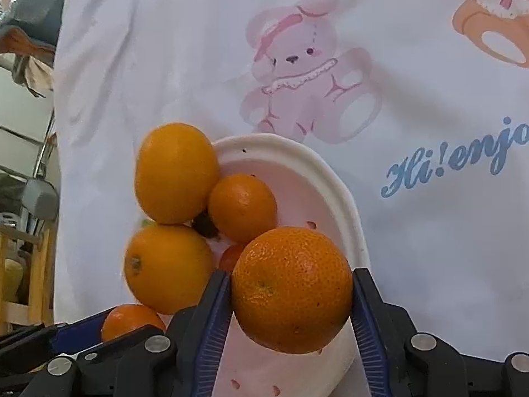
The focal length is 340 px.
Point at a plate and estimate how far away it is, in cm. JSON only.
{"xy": [265, 392], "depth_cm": 17.2}
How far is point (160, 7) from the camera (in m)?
0.376
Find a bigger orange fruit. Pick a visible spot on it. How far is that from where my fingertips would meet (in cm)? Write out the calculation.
Where the fingertips would meet: pixel (293, 286), depth ≈ 12.9 cm
Bigger orange fruit: pixel (293, 279), depth ≈ 10.3 cm
Forward = object depth - fingertip depth = 10.3 - 12.9 = -2.6 cm
Right of the fingertips ≈ 0.0 cm
Down from the fingertips ≈ -1.0 cm
Distance = √(forward² + right² + down²) = √((-2.6)² + 0.0² + (-1.0)²) = 2.8 cm
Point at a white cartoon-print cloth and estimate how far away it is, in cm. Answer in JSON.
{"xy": [499, 21], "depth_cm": 15.7}
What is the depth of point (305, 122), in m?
0.218
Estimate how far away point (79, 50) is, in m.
0.378
